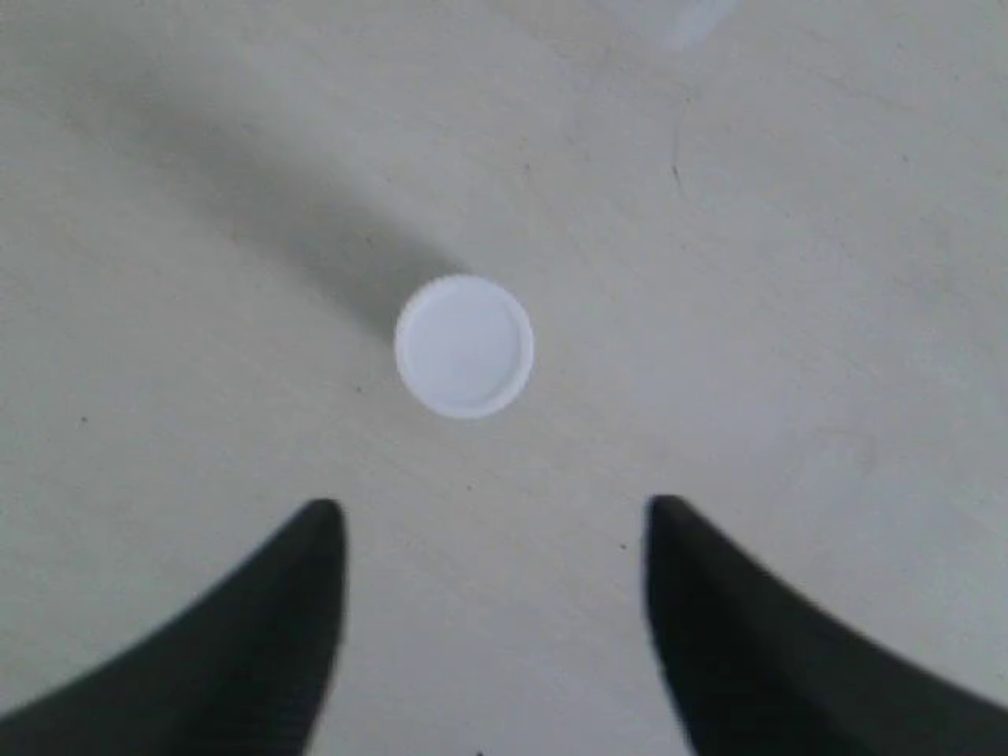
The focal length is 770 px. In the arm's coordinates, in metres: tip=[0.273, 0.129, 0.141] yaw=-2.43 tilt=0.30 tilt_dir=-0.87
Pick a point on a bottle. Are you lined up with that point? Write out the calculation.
Bottle: at (463, 345)
Spot straight below the gripper: (491, 414)
Gap right in the picture ~ -0.008 m
Gap up in the picture ~ 0.028 m
Picture right, in the arm's axes = (cos(yaw), sin(yaw)) = (cos(-2.43), sin(-2.43)) = (-0.757, -0.653)
Picture up, in the arm's axes = (-sin(yaw), cos(yaw)) = (0.653, -0.757)
Move = gap right * picture right + gap up * picture up = -0.008 * (-0.757, -0.653) + 0.028 * (0.653, -0.757) = (0.024, -0.016) m
Goal = tip + move = (0.273, 0.129) + (0.024, -0.016) = (0.297, 0.113) m
Length of the move = sqrt(0.024**2 + (-0.016)**2) = 0.029 m
Lined up (within 0.02 m)? 0.029 >= 0.02, so no
